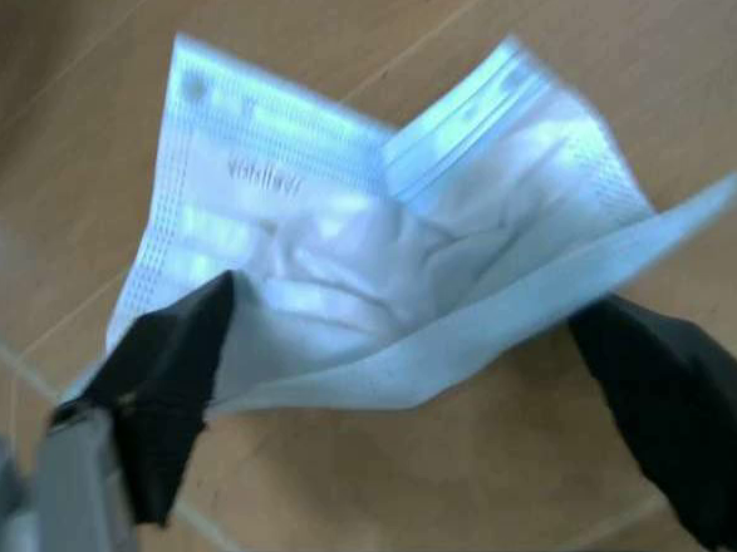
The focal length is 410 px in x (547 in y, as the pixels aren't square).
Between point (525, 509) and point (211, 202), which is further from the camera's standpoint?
point (211, 202)

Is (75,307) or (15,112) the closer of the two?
(75,307)

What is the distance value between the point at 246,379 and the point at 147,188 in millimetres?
112

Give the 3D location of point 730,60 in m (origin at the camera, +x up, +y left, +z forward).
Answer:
(0.050, -0.112, 0.131)

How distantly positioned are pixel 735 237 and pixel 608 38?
0.209 feet

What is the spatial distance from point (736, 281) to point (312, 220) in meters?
0.13

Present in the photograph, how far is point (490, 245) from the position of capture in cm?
12.5

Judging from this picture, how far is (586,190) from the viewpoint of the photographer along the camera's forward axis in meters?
0.12

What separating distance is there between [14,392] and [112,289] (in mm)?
68

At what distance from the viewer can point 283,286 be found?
13.8 cm

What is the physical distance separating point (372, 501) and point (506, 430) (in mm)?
46

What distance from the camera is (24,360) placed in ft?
0.66

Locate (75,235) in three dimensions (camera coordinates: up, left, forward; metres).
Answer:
(0.017, 0.158, 0.213)

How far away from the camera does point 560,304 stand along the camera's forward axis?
0.11 meters

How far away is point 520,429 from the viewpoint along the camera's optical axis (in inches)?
4.87

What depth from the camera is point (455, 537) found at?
0.12m

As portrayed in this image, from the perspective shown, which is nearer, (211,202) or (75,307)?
(211,202)

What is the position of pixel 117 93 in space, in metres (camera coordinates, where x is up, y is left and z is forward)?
(0.080, 0.147, 0.232)

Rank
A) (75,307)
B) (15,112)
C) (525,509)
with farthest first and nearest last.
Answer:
(15,112) → (75,307) → (525,509)

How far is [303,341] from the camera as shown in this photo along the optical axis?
13.5 cm

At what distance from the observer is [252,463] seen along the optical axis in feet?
0.49

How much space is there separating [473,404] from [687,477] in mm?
56

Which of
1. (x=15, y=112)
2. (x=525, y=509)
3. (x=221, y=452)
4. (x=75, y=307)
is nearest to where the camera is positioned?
(x=525, y=509)
